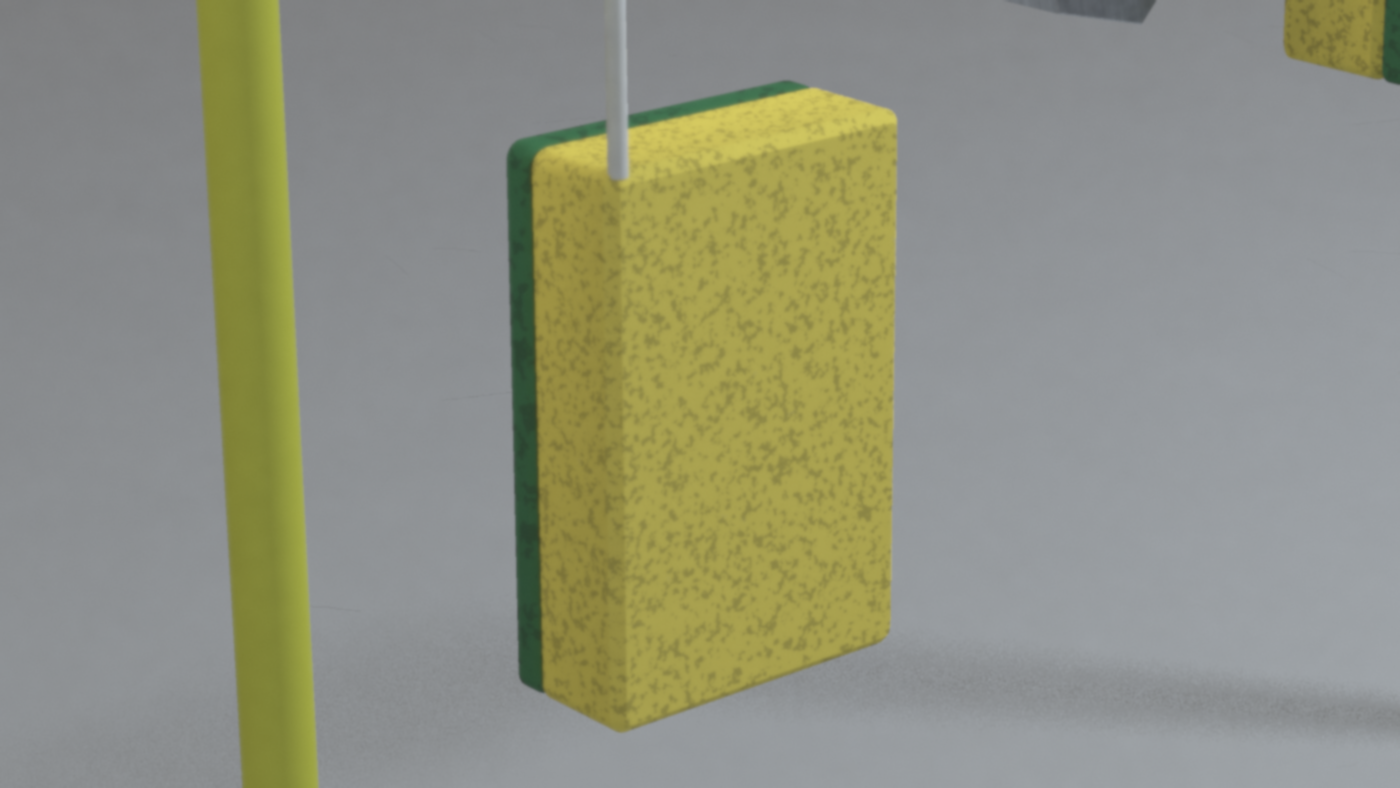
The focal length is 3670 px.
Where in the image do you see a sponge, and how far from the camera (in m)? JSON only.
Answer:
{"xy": [702, 398], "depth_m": 0.603}

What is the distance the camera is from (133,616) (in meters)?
1.054

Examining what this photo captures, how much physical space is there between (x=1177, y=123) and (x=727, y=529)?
0.950 metres

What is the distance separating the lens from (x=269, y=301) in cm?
53.5

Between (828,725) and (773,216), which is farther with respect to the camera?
(828,725)

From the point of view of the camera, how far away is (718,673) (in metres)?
0.622

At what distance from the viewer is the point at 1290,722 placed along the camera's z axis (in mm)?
978

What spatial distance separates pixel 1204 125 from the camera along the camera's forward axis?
1531mm

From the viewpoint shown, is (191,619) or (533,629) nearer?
(533,629)

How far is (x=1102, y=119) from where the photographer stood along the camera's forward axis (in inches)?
60.67

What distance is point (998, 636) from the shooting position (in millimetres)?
1034

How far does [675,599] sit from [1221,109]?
0.982 metres

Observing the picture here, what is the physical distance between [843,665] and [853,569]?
15.05 inches

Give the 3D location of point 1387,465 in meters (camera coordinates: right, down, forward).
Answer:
(0.217, 0.023, 1.157)

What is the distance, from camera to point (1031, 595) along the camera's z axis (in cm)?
106.1

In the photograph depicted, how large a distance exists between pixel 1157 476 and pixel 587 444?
575 millimetres

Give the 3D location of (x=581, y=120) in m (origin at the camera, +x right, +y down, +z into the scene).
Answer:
(-0.050, -0.115, 1.549)

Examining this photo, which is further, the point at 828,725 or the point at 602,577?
the point at 828,725
